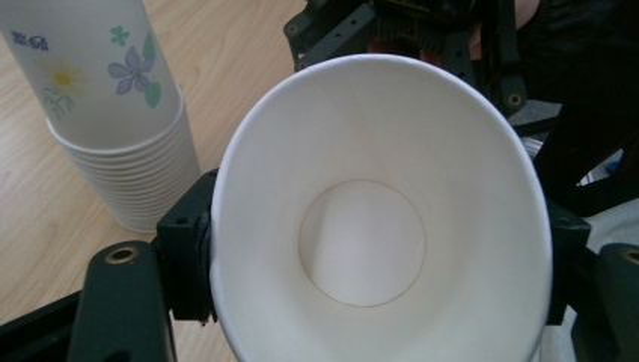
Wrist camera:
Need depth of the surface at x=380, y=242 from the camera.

~11.6 centimeters.

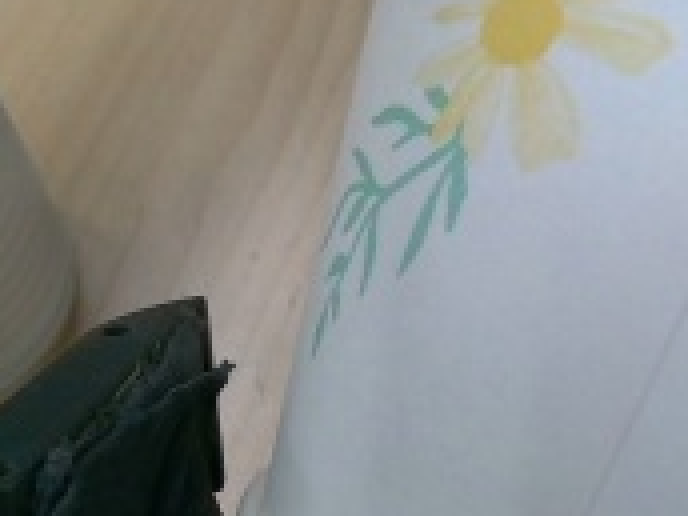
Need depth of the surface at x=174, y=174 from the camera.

~25.8 centimeters.

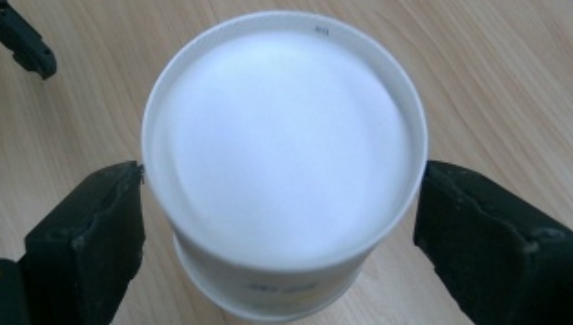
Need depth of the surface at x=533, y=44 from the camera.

~31.6 centimeters.

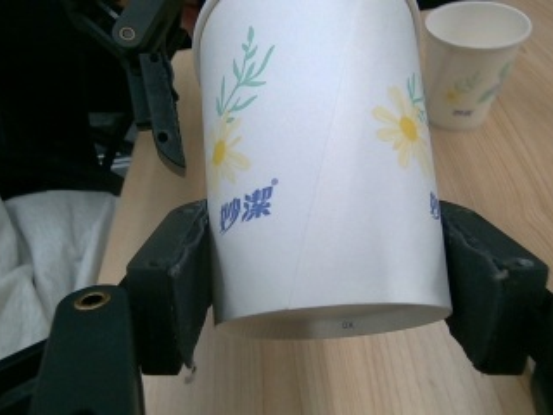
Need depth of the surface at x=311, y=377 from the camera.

~20.6 centimeters.

